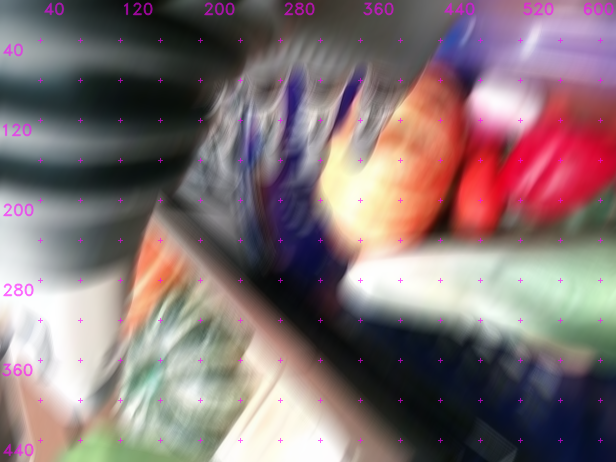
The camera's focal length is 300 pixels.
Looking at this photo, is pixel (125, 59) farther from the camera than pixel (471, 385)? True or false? False
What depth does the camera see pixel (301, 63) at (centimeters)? About 8.4 cm
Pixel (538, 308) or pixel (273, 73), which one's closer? Pixel (273, 73)
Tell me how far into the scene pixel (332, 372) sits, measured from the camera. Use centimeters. About 30.1 cm
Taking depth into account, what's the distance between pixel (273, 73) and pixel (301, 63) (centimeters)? About 1.3 cm
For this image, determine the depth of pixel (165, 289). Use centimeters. About 43.8 cm
